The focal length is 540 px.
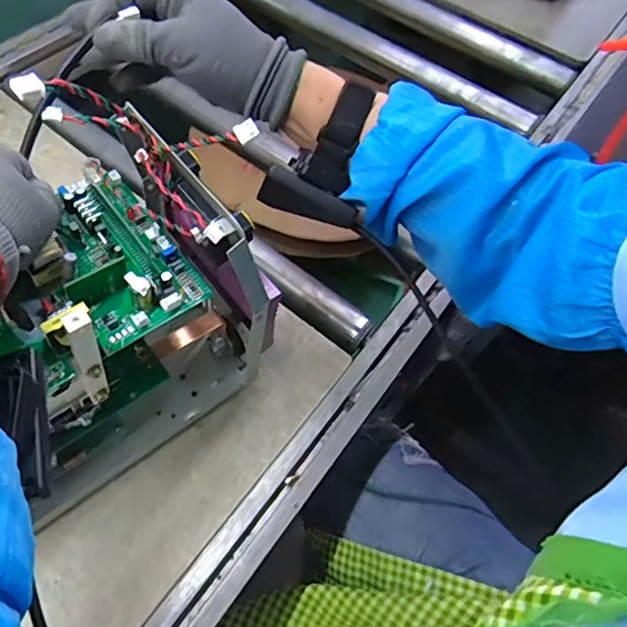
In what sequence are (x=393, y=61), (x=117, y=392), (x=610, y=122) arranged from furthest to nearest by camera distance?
(x=610, y=122), (x=393, y=61), (x=117, y=392)

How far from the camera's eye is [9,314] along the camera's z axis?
281 mm

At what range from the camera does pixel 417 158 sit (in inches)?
13.80

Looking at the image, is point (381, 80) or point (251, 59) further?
point (381, 80)

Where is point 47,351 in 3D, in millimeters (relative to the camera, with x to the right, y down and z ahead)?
(-152, 22, 295)

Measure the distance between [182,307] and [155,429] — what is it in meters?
0.18

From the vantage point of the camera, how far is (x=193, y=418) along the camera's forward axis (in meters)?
0.48

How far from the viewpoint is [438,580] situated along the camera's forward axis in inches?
22.23

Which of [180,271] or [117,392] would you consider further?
[117,392]

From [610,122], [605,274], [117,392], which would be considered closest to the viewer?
[605,274]

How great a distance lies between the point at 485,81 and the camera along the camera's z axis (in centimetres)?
94.5

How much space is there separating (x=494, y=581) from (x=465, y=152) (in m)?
0.41

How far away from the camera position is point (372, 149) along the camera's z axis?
1.148 ft

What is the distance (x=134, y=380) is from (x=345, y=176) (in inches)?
8.33

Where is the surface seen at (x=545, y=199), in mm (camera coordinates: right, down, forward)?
(142, -72, 351)

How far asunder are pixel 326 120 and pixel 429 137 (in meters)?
0.07

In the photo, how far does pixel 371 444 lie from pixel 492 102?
0.52m

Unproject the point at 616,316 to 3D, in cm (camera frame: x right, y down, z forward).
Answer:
(16.7, -0.1, 33.0)

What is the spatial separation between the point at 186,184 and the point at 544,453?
82.8 cm

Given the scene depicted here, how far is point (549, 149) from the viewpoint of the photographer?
35.4cm

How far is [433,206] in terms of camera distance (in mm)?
366

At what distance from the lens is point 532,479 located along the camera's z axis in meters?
0.99

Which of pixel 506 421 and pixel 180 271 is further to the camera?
pixel 506 421
